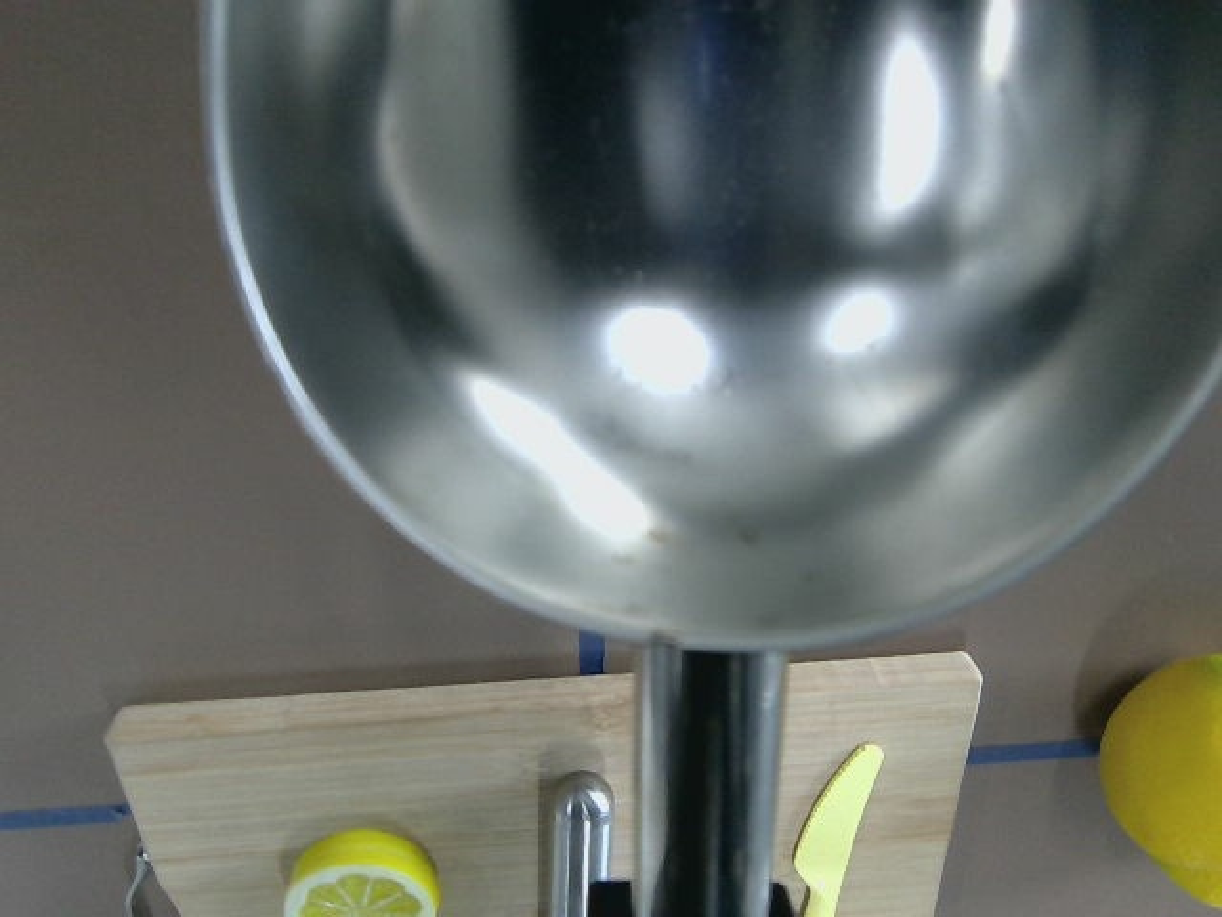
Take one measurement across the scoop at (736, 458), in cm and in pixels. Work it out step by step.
Physical size ≈ 10.3 cm
Edge pixels: (331, 458), (1159, 458)
Size in pixels = 1159 − 331 = 828 px
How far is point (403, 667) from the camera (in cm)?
33.6
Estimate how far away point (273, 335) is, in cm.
10.4
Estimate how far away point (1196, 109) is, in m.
0.119
